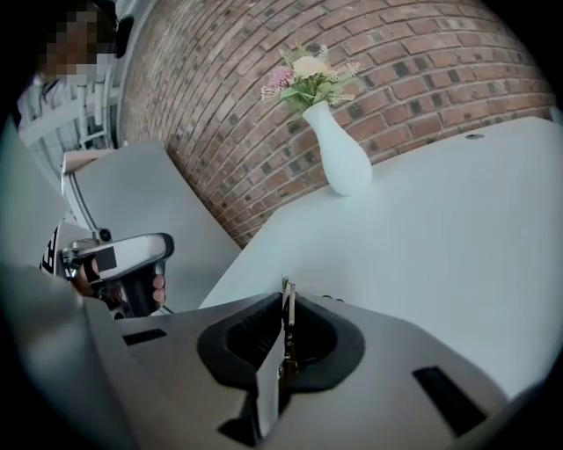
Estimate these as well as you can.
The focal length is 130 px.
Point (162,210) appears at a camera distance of 0.513 meters.
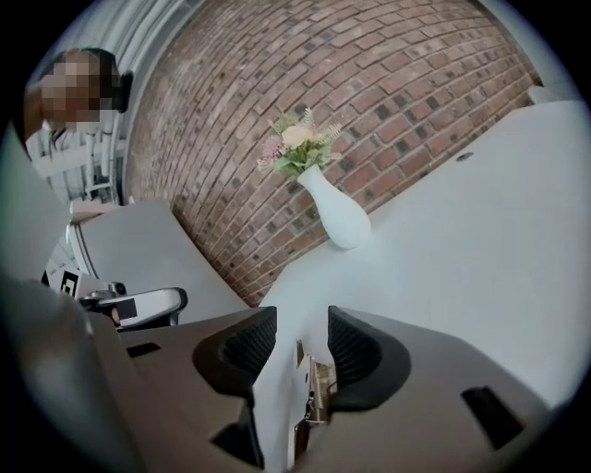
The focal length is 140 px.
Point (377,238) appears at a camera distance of 0.299 meters.
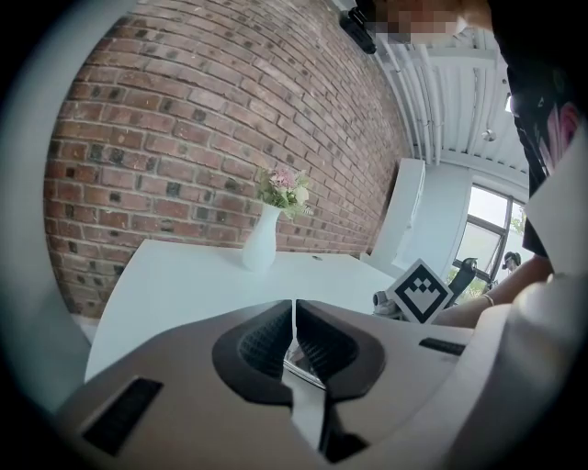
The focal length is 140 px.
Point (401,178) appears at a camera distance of 1.295 meters.
